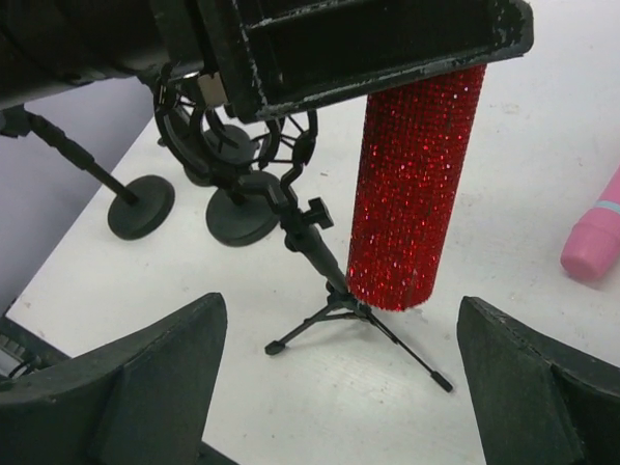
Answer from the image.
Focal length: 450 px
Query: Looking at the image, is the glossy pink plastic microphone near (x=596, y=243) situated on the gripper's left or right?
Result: In this image, the glossy pink plastic microphone sits on the gripper's right.
